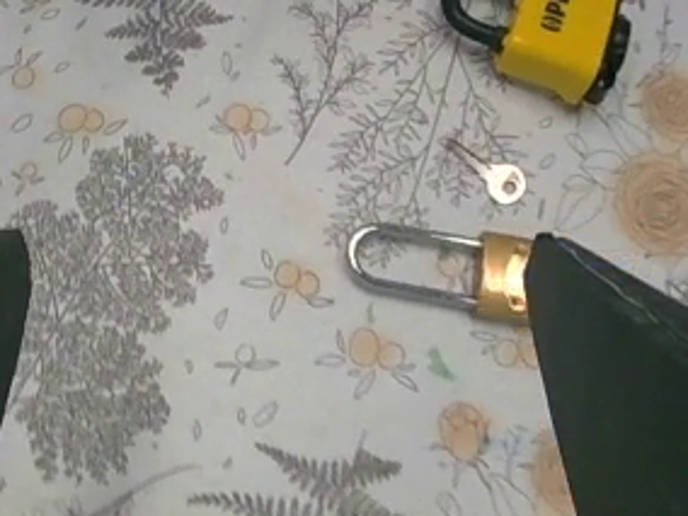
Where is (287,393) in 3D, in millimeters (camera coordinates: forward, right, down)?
(331, -20, 45)

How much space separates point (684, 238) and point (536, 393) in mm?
84

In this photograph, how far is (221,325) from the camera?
1.087 feet

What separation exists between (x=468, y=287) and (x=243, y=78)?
0.368 ft

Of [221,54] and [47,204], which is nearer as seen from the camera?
[47,204]

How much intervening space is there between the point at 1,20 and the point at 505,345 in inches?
8.60

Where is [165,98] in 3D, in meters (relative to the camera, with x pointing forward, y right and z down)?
(0.343, -0.066, -0.059)

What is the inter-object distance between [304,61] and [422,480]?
155 millimetres

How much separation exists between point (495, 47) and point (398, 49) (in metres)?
0.037

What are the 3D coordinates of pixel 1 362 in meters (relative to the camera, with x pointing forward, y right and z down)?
(0.136, -0.049, 0.015)

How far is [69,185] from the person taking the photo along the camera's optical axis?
1.086 feet

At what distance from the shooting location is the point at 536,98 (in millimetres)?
368

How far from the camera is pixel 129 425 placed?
32.0 centimetres

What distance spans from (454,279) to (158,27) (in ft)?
0.471

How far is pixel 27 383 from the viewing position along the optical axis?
31.7 cm

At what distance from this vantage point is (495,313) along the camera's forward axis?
341mm

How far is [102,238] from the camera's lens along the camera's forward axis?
33.0 centimetres

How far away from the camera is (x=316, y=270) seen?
0.340 metres

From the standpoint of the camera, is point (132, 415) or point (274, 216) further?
point (274, 216)

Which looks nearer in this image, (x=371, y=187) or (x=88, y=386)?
(x=88, y=386)

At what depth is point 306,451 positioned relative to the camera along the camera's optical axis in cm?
32.8
